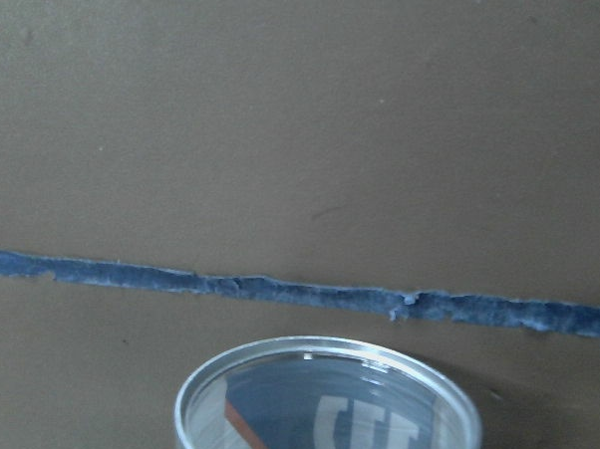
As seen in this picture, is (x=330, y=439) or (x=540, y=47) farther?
(x=330, y=439)

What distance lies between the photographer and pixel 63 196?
162 mm

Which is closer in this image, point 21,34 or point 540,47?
point 540,47

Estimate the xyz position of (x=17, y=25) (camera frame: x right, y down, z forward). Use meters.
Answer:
(-0.094, -0.067, 0.154)

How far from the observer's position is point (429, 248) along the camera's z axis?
0.482 ft

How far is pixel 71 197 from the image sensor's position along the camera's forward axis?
16.1 cm

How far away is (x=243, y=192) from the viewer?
6.01 inches

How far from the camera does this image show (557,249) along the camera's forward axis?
0.14 meters

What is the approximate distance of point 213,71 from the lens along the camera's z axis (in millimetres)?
147

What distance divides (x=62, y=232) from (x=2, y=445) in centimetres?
9.6

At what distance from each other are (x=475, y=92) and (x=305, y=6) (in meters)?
0.06

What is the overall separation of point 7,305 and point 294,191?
11.8 centimetres

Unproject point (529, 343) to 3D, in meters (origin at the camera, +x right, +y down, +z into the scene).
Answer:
(0.073, 0.038, 0.147)

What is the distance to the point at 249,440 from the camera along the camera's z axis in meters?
0.15

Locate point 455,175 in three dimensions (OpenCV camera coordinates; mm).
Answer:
(48, -15, 142)

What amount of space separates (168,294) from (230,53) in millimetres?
84

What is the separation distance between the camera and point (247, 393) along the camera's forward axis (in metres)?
0.15

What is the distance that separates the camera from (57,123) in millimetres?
158

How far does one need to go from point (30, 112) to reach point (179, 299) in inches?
3.24

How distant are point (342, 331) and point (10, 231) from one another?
12.4 cm
